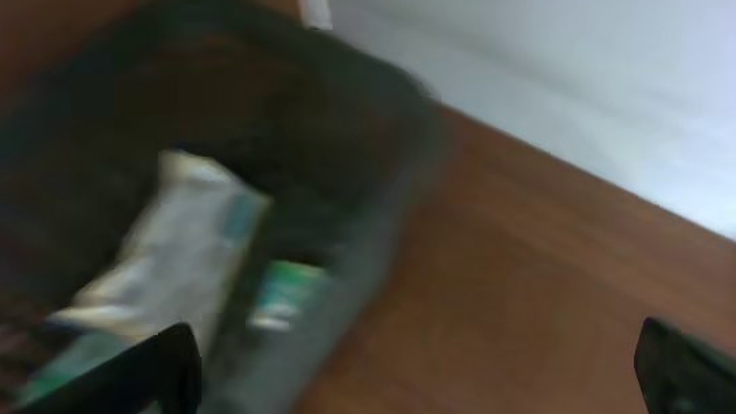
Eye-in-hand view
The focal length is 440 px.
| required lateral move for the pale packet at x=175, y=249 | left |
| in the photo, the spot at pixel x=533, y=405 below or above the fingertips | below |
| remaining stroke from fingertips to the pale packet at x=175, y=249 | 316 mm |
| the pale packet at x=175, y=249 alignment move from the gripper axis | left: 259 mm and down: 189 mm |
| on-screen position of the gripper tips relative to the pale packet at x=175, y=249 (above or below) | below |
